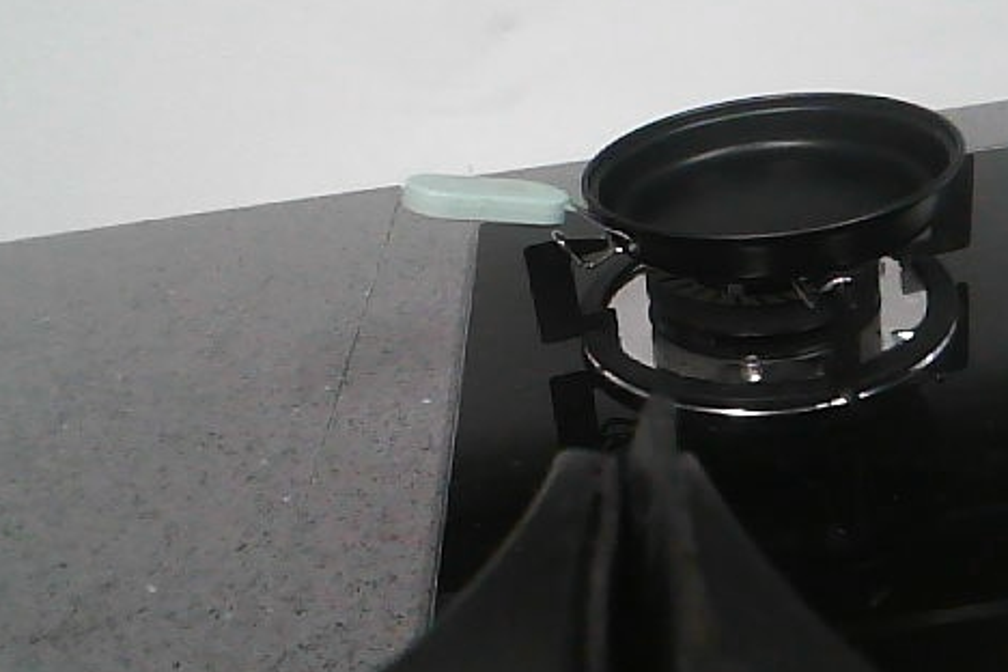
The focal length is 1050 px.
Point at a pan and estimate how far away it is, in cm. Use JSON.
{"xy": [795, 184], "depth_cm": 51.7}
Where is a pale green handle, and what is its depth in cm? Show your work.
Position in the image: (485, 199)
Edges: (403, 193), (570, 205)
Apparent size = sqrt((570 - 403)^2 + (205 - 193)^2) = 167 px
Actual size: about 6.5 cm
Distance = focal length * actual size / apparent size = 1050 * 6.5 / 167 = 40.9 cm
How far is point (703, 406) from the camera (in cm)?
44.4
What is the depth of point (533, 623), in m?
0.076
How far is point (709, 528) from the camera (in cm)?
9.2
